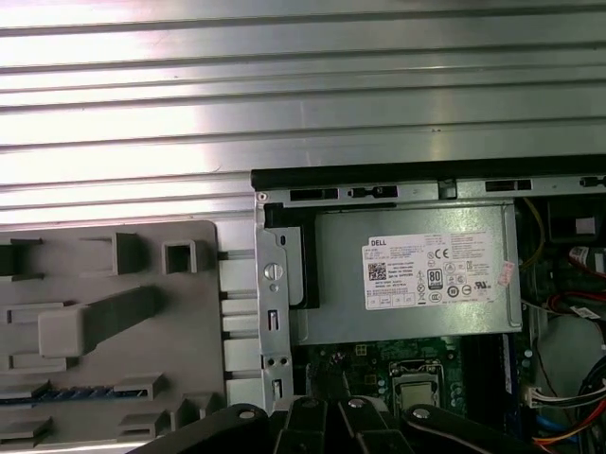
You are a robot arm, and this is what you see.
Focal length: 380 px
### What's the distance to the point at column 243, row 40 from the camera position?
38.3 cm.

### Quick one: depth of the point at column 116, row 245?
32.9 cm.

### the depth at the point at column 507, row 39?
38.9 cm.

### Range to the point at column 329, row 61?
38.5 cm.

### The point at column 405, row 273 is how far from the camera?
22.0 cm.

### How far into the scene is the point at column 452, row 192, counting from the camera?
21.3 cm.

### How far is the point at column 327, row 104 from where the picture was taken?
38.3 cm.

### The point at column 329, row 61 from the point at column 243, row 40, distance?
9.0 cm.

